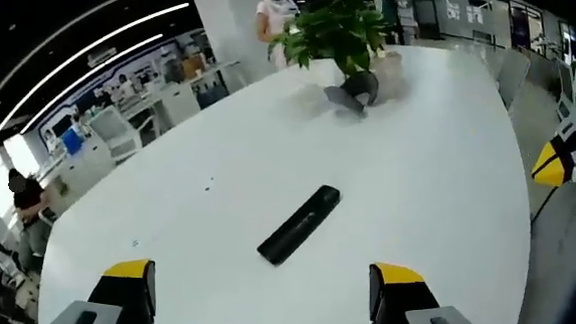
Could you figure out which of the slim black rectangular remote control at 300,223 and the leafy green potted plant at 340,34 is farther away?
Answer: the leafy green potted plant
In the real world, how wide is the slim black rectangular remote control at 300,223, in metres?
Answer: 0.039 m
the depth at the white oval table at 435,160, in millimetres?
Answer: 300 mm
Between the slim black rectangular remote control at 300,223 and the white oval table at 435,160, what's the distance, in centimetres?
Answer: 27.9 cm
